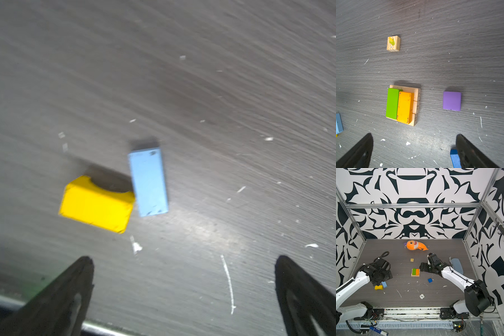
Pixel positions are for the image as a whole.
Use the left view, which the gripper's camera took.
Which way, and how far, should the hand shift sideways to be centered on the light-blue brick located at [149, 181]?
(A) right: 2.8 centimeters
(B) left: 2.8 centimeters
(B) left: 2.8 centimeters
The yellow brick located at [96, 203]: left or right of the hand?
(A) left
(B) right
(A) left
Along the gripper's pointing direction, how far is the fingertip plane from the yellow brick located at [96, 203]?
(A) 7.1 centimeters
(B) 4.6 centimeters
(A) 7.1 centimeters
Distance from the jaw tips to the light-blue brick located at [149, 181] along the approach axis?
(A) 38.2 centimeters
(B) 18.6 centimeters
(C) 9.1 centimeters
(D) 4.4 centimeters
(C) 9.1 centimeters
